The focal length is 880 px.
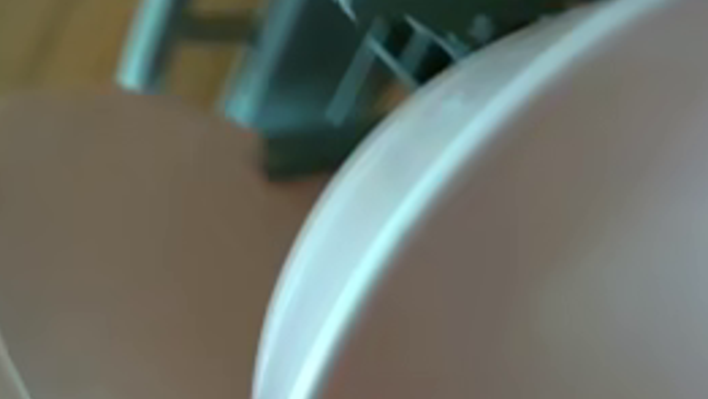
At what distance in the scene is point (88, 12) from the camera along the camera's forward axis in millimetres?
492

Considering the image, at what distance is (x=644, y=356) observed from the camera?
149 millimetres

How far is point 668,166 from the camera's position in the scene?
0.134 meters

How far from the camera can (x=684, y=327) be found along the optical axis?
148 millimetres

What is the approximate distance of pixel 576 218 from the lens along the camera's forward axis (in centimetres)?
13.3

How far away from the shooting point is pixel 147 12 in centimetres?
26.5

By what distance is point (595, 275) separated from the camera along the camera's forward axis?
141 mm

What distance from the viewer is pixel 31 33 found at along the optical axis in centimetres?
51.8
